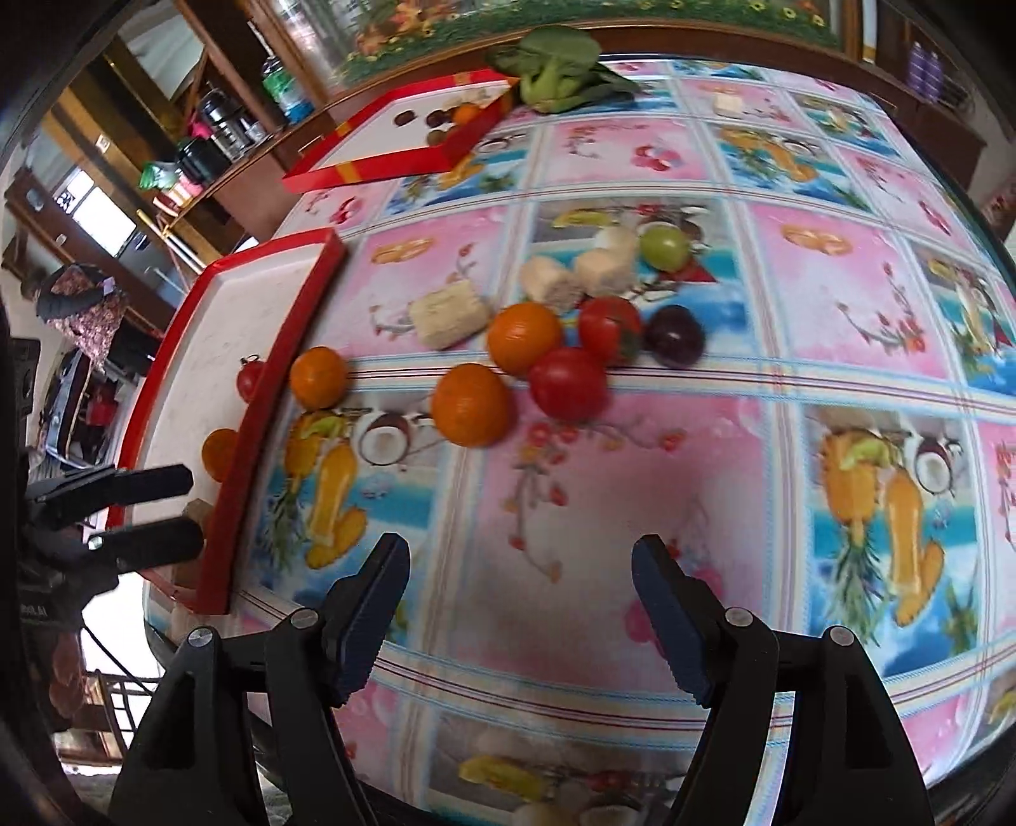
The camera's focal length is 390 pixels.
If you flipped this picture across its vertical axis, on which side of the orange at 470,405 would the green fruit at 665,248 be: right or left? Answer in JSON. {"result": "left"}
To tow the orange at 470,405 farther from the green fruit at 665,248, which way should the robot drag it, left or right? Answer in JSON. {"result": "left"}
